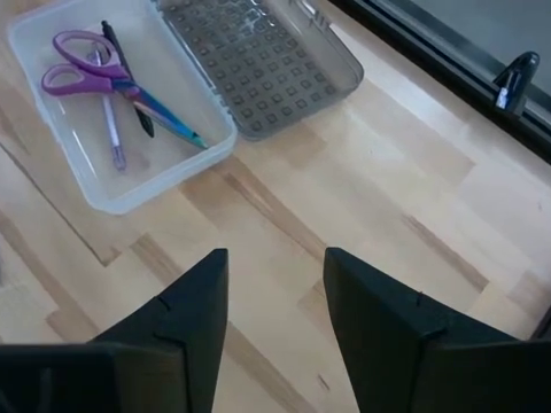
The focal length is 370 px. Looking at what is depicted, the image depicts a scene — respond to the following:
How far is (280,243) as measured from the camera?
0.315 m

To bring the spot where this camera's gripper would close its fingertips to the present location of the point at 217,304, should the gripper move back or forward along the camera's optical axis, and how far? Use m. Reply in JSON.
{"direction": "back", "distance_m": 0.031}

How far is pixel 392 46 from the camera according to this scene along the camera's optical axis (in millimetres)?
405

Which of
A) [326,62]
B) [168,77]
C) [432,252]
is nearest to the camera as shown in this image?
[432,252]

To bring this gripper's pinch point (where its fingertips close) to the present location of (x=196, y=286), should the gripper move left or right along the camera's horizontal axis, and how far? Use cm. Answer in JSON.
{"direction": "left", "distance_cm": 1.9}

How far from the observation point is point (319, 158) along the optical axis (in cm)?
34.9

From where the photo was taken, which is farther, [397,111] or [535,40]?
[535,40]

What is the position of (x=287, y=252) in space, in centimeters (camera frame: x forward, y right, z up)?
(31.3, 0.9, -3.9)

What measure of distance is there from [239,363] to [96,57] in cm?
31.5

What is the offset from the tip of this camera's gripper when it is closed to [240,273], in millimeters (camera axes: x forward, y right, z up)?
(193, -32, -36)

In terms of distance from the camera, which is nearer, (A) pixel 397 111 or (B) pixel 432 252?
(B) pixel 432 252

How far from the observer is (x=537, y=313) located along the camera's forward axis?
1.050ft

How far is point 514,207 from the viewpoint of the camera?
354 mm

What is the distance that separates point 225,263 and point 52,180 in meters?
0.285

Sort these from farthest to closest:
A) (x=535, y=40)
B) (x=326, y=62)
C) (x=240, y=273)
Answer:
(x=535, y=40), (x=326, y=62), (x=240, y=273)

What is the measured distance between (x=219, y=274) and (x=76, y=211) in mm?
270

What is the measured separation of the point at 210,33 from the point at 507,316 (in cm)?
37.9

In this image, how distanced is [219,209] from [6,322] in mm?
186

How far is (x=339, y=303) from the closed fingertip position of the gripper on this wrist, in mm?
20

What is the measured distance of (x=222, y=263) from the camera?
0.091 m

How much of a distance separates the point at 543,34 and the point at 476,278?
1.760 metres

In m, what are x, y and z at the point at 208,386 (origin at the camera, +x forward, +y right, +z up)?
(0.075, -0.014, -0.036)

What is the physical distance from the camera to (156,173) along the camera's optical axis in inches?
12.78

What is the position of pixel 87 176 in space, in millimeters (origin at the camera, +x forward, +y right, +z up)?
(316, -165, 27)

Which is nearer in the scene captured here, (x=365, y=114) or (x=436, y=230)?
(x=436, y=230)

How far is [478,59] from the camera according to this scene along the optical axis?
398mm

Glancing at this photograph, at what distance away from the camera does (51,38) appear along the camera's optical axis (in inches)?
14.32
